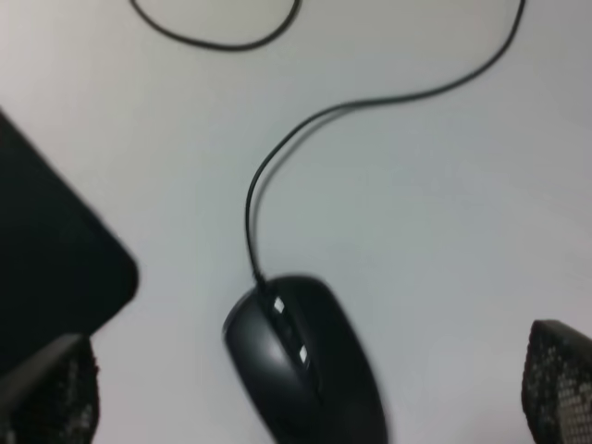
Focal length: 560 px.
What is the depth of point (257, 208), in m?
0.283
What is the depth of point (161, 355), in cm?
27.6
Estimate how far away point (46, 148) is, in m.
0.266
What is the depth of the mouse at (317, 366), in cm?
25.9
